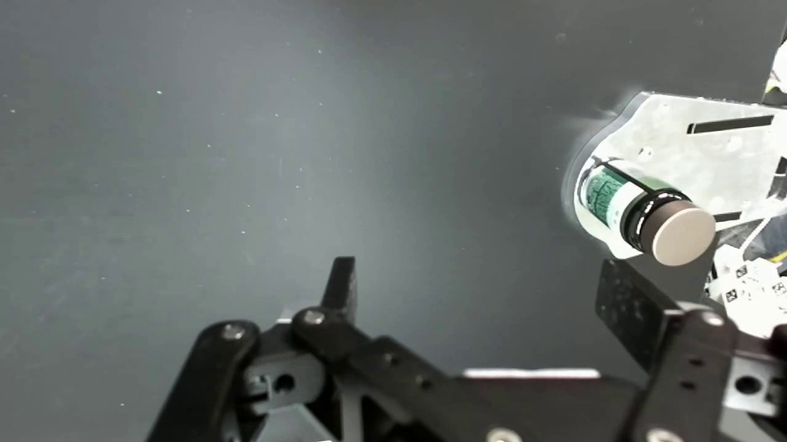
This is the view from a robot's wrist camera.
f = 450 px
Find the bottle in the camera frame (x right, y down, z forward) and report its coordinates in millimetres.
=> (210, -17, 396)
